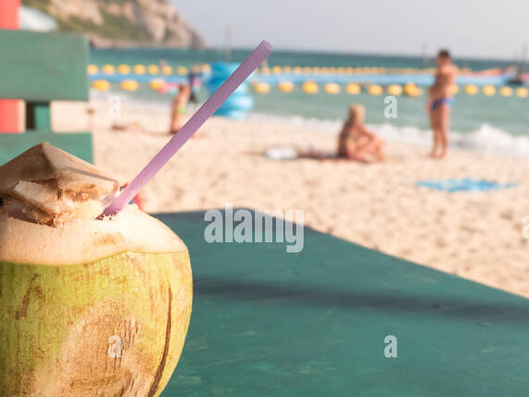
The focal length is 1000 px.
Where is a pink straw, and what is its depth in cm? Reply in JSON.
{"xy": [189, 128], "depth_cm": 53.6}
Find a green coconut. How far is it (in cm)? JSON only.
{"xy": [40, 309], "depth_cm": 54.5}
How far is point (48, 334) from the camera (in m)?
0.55
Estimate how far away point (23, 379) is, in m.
0.55
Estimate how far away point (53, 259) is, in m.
0.54
